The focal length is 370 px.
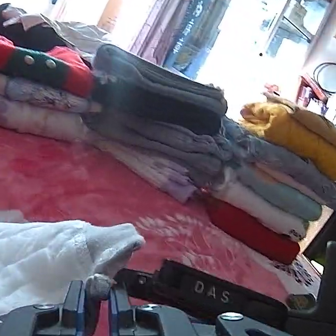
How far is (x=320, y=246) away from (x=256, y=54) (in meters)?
1.086

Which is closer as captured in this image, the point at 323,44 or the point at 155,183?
the point at 155,183

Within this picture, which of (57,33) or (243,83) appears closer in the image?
(57,33)

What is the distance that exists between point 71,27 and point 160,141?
30.91 inches

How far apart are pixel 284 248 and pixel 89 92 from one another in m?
0.433

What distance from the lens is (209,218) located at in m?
0.655

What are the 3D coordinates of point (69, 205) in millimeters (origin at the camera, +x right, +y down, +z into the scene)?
(-124, 47, 457)

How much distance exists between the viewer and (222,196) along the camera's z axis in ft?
2.066

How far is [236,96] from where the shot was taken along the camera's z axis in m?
1.967

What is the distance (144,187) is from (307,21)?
1.763m

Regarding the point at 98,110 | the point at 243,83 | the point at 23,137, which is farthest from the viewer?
the point at 243,83

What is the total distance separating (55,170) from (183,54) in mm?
1991

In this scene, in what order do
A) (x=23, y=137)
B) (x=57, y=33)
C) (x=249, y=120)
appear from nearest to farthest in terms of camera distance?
(x=23, y=137) → (x=249, y=120) → (x=57, y=33)

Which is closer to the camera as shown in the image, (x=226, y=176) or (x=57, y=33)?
(x=226, y=176)

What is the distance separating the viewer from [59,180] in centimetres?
49.3

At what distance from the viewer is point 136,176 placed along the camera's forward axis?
64.3 centimetres

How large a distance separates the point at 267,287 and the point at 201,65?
188.6cm

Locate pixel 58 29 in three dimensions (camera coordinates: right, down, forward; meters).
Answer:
(-0.332, -0.452, 1.104)

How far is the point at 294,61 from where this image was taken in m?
2.012

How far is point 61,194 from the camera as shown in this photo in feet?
1.529

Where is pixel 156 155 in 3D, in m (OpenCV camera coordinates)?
(-0.019, -0.022, 0.641)

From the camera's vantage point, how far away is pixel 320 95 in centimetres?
178.0

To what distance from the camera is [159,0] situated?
227.5 centimetres
